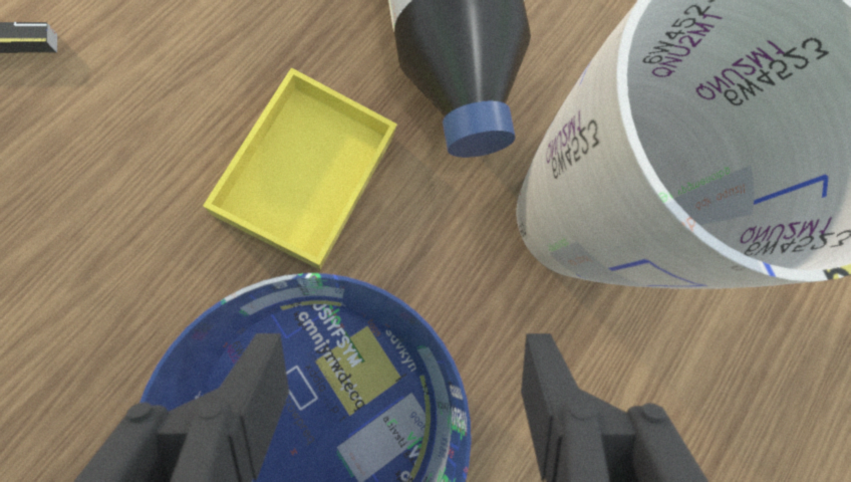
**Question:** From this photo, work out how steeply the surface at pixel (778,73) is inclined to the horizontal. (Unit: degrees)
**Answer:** 86 deg

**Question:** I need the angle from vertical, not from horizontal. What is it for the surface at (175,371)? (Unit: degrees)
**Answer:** 2 deg

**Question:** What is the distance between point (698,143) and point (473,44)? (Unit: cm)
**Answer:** 10.5 centimeters

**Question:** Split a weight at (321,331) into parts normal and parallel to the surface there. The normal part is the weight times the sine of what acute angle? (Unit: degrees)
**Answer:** 90 deg

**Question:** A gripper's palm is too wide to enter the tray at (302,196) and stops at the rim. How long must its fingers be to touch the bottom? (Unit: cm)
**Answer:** 1.3 centimeters

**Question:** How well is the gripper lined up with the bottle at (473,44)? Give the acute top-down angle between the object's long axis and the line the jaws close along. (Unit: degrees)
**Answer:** 81 deg

